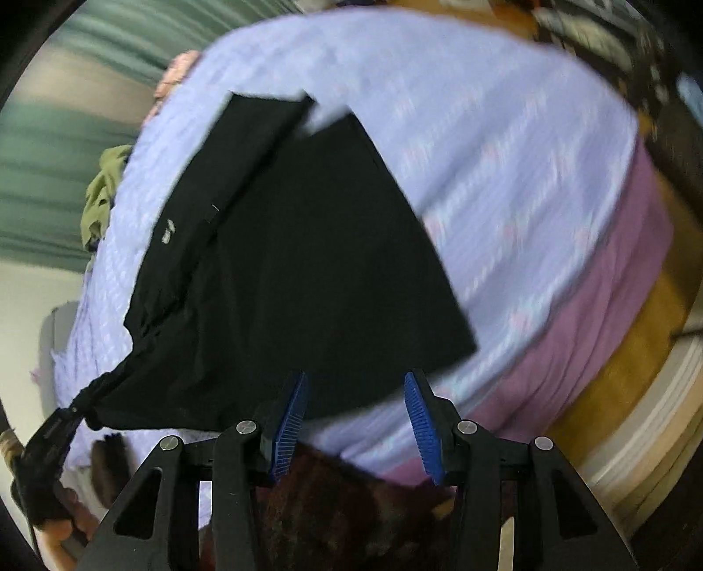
Comparing how far pixel x=502, y=320 and pixel x=320, y=196 are from the camera, the farther is pixel x=320, y=196.
Comparing how far pixel x=284, y=229 and pixel x=351, y=397 are from the camera, the farther is pixel x=284, y=229.
Comparing how far pixel x=146, y=262 and pixel x=447, y=227 are from the camera, the farther is pixel x=146, y=262.
The camera's distance to pixel x=470, y=348 comes out to 17.1cm.
